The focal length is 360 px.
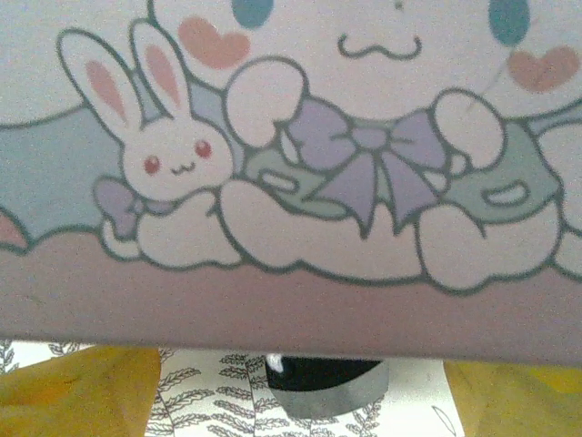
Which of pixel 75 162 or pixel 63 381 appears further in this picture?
pixel 63 381

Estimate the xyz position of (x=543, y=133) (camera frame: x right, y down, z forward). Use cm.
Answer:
(3.1, -1.1, 4.4)

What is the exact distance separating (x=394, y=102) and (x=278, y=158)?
0.052 feet

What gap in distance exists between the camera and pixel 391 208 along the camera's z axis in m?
0.044

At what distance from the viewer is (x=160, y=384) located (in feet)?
0.372

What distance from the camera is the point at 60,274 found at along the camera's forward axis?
0.043 metres

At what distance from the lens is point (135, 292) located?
0.044 metres

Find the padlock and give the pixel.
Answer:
[323,384]

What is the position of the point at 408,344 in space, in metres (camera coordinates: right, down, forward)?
(0.015, 0.016, 0.045)

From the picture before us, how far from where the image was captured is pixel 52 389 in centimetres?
6.3

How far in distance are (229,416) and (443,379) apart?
2.78 inches

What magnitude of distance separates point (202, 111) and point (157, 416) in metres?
0.108

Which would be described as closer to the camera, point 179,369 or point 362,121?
point 362,121

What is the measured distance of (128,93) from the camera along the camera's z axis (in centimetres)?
4.3

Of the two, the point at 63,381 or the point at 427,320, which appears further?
the point at 63,381

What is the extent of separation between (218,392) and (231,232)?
0.294ft

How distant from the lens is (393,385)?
0.376 ft

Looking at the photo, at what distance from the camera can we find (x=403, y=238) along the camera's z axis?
0.146 ft
